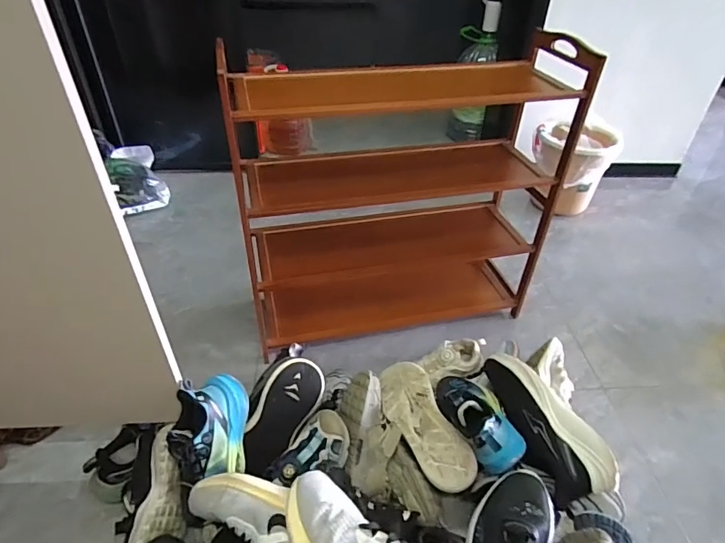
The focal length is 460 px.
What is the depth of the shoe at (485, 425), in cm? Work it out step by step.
Edge pixels: (447, 376), (513, 468)
Real span parallel to the image plane ~ 21.2 cm
Apparent span = sqrt((513 - 447)**2 + (468 - 376)**2) = 113 px
Distance = focal length * real span / apparent span = 460 * 21.2 / 113 = 86.3 cm
